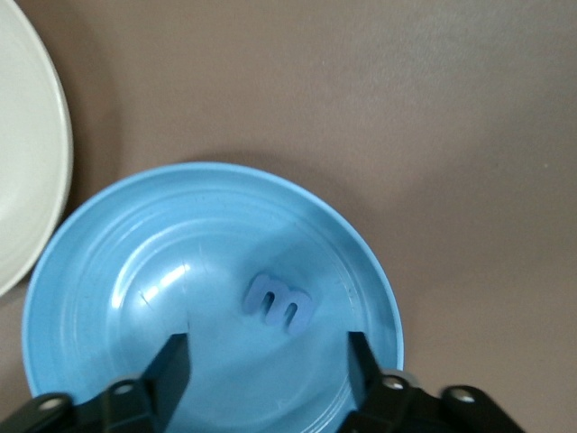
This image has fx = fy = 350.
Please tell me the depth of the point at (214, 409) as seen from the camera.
It's roughly 208 mm from the lens.
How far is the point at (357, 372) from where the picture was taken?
Maybe 126 mm.
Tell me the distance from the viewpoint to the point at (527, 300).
198 mm or so.
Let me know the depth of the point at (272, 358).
Depth: 201 mm.
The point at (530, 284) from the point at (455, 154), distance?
Estimated: 86 mm.
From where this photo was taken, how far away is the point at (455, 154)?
Roughly 188 mm from the viewpoint.
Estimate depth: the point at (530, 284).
196 mm from the camera.
